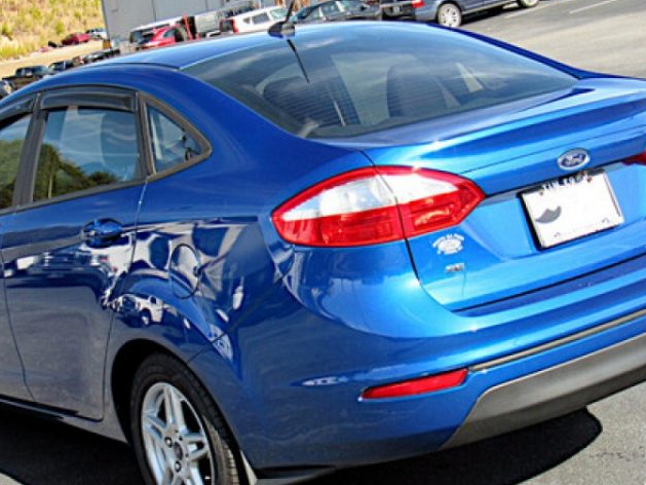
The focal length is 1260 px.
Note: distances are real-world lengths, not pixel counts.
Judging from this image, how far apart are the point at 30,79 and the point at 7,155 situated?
126 feet

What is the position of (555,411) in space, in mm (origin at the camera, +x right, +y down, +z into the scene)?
(698, 509, 3836)

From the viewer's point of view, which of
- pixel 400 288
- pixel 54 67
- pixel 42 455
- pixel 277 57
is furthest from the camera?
pixel 54 67

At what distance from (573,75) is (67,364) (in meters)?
2.17

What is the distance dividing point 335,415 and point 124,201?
1.17 meters

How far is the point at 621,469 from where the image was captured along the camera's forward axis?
4.51 m

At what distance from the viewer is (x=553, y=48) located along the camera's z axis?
26.6 meters

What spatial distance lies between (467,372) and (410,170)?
60 cm

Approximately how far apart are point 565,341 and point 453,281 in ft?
1.31

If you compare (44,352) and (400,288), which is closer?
(400,288)

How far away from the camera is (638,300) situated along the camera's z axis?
3.96 meters

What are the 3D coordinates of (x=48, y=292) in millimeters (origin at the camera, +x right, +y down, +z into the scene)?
(-1036, 188, 4736)

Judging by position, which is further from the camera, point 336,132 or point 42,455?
point 42,455

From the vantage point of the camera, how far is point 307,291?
3668 millimetres

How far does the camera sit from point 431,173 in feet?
12.0

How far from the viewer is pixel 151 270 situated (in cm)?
417

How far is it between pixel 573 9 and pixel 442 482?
32.4 metres

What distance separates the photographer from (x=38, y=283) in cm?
479

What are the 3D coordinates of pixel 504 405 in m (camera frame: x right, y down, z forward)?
(0.53, 0.47, 3.70)

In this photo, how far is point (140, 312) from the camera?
4195 millimetres

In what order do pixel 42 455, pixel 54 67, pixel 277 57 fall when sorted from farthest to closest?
pixel 54 67 > pixel 42 455 > pixel 277 57

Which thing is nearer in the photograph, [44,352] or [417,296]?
[417,296]

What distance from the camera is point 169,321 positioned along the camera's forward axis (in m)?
4.06
